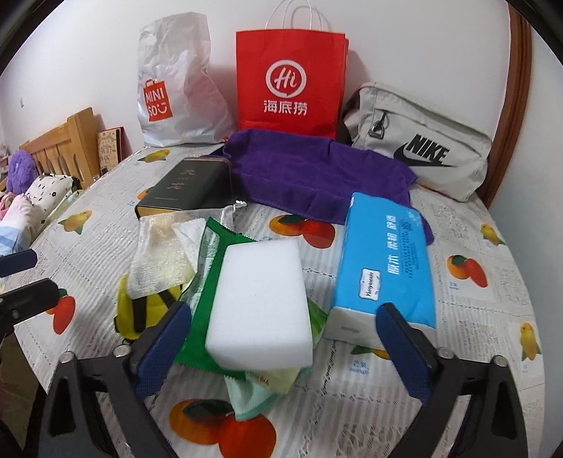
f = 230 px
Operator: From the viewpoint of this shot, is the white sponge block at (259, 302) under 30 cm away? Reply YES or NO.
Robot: YES
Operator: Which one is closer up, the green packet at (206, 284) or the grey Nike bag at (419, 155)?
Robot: the green packet
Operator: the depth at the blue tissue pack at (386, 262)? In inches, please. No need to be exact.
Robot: around 7 in
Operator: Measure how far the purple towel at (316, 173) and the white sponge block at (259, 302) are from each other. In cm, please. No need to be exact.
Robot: around 31 cm
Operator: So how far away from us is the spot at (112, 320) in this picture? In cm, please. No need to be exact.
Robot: around 17 cm
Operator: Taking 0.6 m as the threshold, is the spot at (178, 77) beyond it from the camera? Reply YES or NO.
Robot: NO
